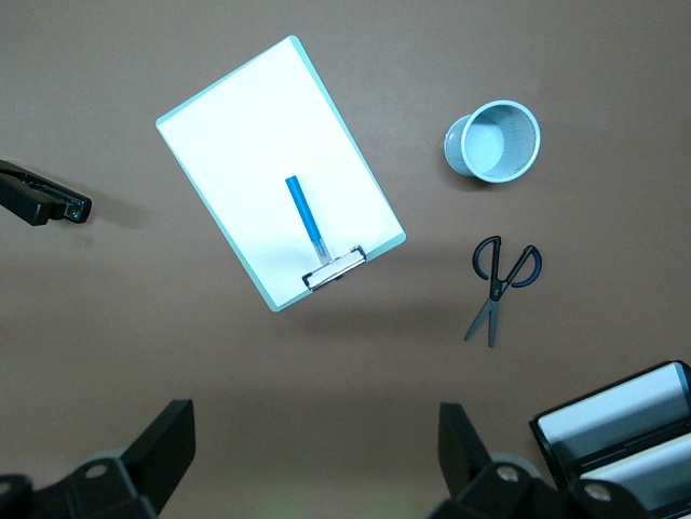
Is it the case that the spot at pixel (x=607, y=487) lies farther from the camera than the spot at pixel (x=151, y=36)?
No.
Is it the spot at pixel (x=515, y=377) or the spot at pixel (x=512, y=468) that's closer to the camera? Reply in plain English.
Closer: the spot at pixel (x=512, y=468)
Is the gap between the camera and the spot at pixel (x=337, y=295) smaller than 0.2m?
No.
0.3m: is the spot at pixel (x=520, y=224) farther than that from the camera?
Yes.
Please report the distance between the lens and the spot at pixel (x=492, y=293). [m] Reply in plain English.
It's about 0.600m away.
